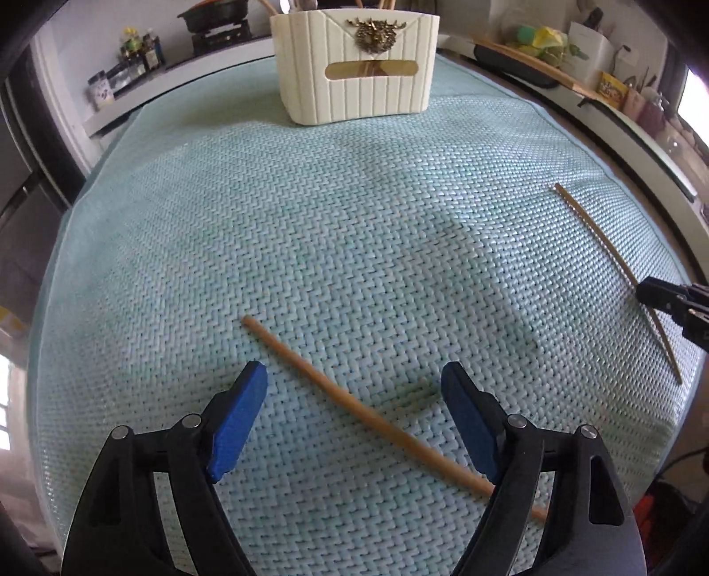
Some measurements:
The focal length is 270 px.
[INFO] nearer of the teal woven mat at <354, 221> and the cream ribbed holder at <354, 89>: teal woven mat
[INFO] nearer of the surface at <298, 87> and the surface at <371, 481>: surface at <371, 481>
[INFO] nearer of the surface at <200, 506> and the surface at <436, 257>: surface at <200, 506>
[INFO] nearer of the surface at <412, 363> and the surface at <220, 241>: surface at <412, 363>
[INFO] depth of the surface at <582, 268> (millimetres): 151
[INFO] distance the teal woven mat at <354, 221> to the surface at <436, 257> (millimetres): 55
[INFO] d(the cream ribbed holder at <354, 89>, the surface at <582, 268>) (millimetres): 256
